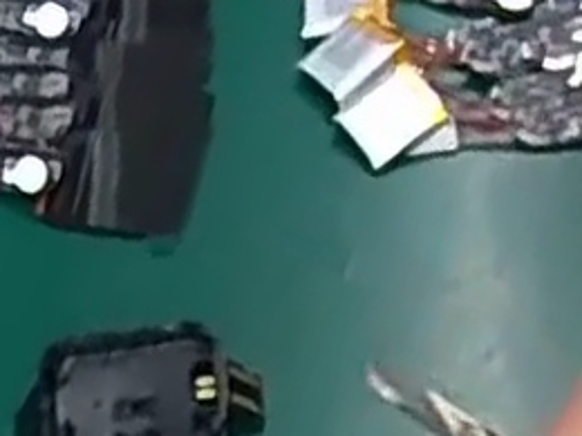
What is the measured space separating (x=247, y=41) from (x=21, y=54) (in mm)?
61

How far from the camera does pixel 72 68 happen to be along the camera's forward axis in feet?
1.332

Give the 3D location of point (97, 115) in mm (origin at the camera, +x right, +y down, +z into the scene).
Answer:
(-51, -27, 398)

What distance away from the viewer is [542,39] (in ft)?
1.309

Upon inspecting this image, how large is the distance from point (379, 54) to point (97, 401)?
0.119 meters

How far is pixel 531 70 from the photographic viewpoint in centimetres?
39.6

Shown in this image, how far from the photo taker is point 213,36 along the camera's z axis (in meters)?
0.415

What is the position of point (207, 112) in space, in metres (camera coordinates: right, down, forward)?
(-0.022, -0.028, 0.402)

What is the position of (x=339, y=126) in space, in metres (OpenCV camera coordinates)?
(0.013, -0.024, 0.393)

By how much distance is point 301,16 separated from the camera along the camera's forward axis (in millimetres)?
424

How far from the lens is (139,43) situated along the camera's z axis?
1.344 ft

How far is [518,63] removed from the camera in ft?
1.307

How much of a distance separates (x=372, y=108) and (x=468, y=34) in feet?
0.126

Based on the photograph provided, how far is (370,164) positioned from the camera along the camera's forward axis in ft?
1.277

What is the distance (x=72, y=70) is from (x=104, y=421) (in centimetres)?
10.7

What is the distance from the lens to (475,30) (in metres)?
0.406

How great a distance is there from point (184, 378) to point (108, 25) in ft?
0.378
